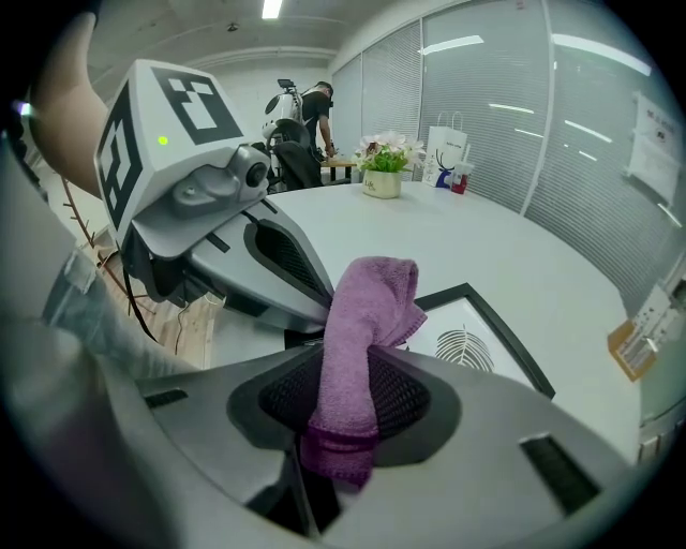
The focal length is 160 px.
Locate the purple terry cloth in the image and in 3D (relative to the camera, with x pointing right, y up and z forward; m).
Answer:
(370, 306), at (0.018, -0.026, 0.114)

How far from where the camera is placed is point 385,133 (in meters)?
0.35

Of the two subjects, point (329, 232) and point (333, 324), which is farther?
point (329, 232)

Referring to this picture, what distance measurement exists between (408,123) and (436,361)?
77.02 inches

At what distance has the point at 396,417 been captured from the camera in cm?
6.3

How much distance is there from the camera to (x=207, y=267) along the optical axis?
2.68 inches

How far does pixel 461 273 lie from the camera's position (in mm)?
196

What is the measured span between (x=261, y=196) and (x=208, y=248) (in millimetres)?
67

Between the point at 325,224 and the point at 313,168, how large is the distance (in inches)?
19.28

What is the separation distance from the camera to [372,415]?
78mm

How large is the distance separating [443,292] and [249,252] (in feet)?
0.61

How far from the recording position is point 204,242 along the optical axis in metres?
0.07

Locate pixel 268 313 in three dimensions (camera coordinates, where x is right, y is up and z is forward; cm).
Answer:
(-4.8, -2.7, 9.4)

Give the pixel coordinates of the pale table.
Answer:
(504,236)

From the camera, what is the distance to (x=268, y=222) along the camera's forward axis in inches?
4.52

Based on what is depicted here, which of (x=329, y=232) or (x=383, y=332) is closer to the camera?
(x=383, y=332)

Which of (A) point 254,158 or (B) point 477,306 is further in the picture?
(B) point 477,306

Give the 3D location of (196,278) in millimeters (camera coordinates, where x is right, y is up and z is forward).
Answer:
(-84, -5, 73)

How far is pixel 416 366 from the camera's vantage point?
0.230 ft
